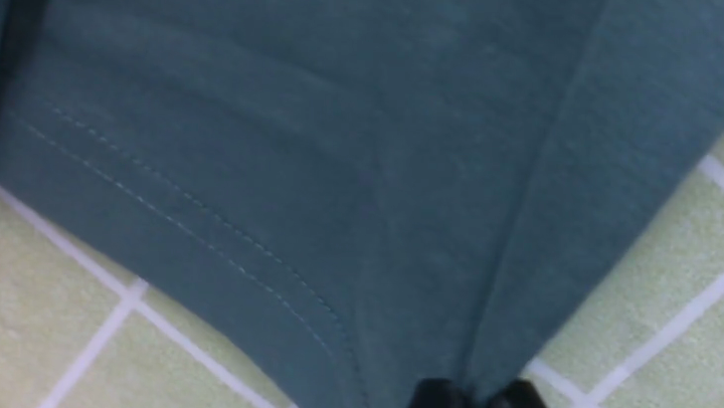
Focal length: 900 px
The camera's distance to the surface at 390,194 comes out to 15.5 centimeters.
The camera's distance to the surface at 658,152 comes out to 13.8 centimeters.
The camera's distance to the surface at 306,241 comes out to 16.5 centimeters.
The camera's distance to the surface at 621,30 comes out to 13.4 centimeters.
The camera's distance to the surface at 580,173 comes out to 14.2 centimeters.
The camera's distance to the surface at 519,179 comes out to 14.6 centimeters.
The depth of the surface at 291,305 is 16.9 centimeters.
